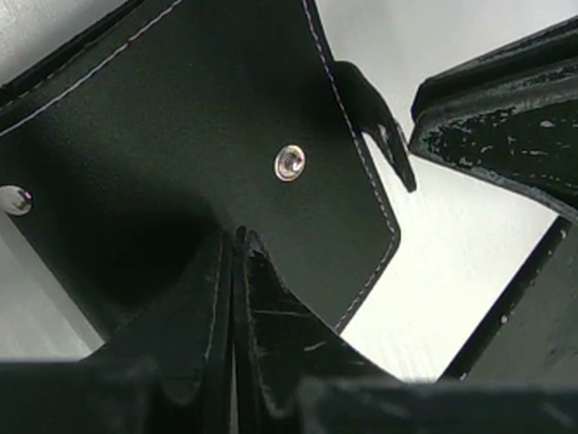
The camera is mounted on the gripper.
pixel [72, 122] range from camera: 118 mm
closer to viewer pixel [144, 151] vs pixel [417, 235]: pixel [144, 151]
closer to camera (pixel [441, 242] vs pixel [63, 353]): pixel [63, 353]
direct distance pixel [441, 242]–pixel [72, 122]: 161 mm
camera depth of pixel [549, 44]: 136 mm
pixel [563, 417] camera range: 34 mm
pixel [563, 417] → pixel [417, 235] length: 203 mm
